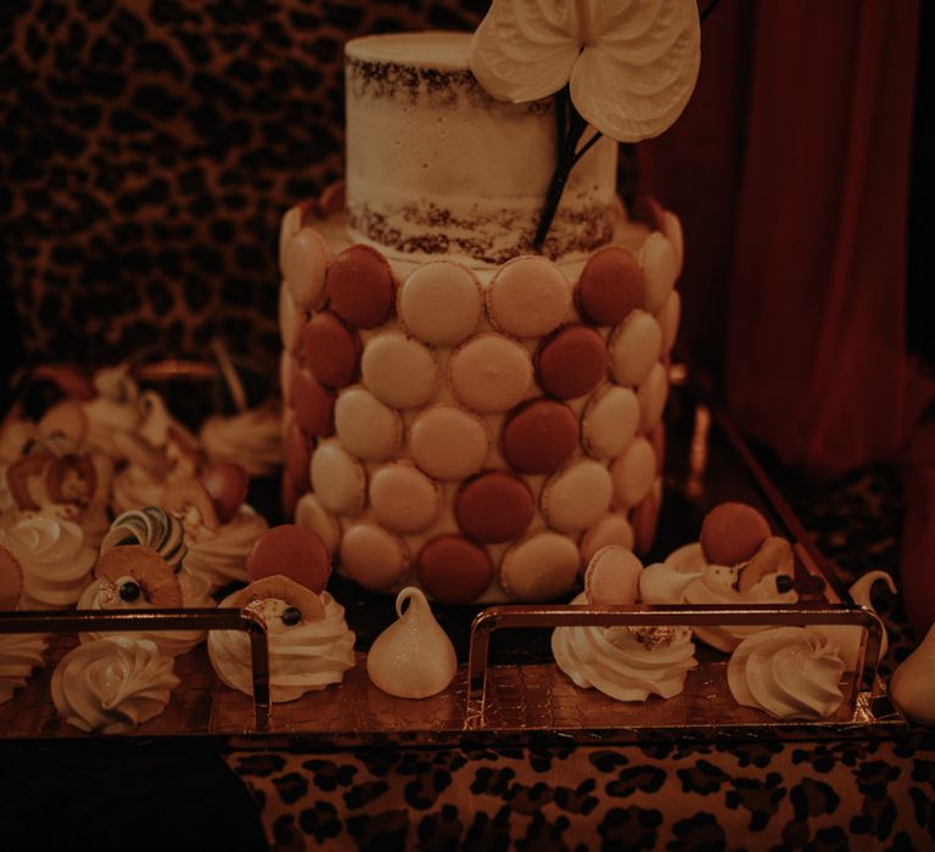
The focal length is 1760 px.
How wide must the gripper open to fit around the meringue with coffee bean @ (287, 618)?
Answer:
I'd say 6.0 cm.
Let's figure out how wide the two-tier cake @ (470, 340) is.
Answer:
I'd put it at 19.3 cm.
Does the macaron @ (528, 297) have a width larger than 6.2 cm? Return a boolean.
Answer:
false
